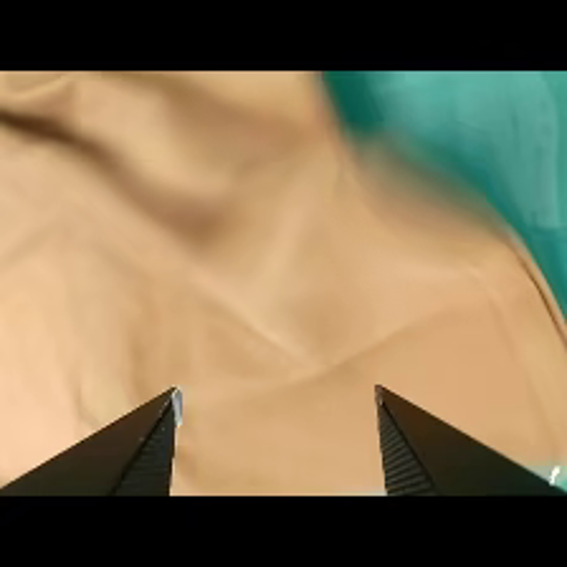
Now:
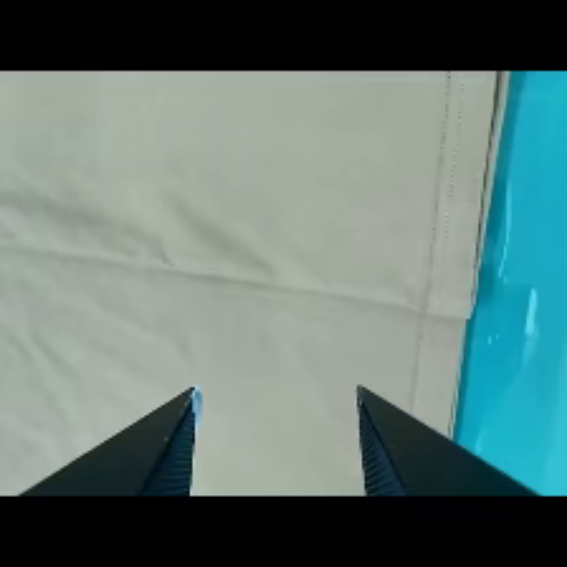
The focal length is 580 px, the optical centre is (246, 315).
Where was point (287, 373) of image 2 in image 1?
[321, 429]
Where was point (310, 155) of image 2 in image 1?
[278, 215]
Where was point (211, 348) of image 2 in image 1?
[245, 417]
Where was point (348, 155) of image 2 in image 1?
[313, 206]
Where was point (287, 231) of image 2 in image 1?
[280, 292]
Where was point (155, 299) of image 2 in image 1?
[185, 382]
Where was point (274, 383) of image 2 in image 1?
[313, 441]
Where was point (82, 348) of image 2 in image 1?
hidden
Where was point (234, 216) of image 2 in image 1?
[229, 289]
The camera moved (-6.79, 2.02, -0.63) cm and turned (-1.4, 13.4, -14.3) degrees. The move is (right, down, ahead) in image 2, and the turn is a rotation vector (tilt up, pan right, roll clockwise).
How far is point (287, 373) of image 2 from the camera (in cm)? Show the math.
Same point in image 1: (321, 429)
Lens distortion: small
Corrected for the turn = (321, 429) rotated by (1.4, -13.4, 14.3) degrees = (157, 413)
Shift in x = 157 − 287 = -130 px
Pixels from centre = 157 − 246 = -89 px
Depth = (focal length × move right − pixels from centre × move ahead) / shift = (580 × (-6.79) − (-89) × (-0.63)) / (-130) = (-3938.2 − 56.07) / (-130) = -3994.27 / (-130) = 30.7 cm
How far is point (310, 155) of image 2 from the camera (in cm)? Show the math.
Same point in image 1: (278, 215)
Lens distortion: small
Corrected for the turn = (278, 215) rotated by (1.4, -13.4, 14.3) degrees = (169, 194)
Shift in x = 169 − 310 = -141 px
Pixels from centre = 169 − 246 = -77 px
Depth = (focal length × move right − pixels from centre × move ahead) / shift = (580 × (-6.79) − (-77) × (-0.63)) / (-141) = (-3938.2 − 48.51) / (-141) = -3986.71 / (-141) = 28.3 cm
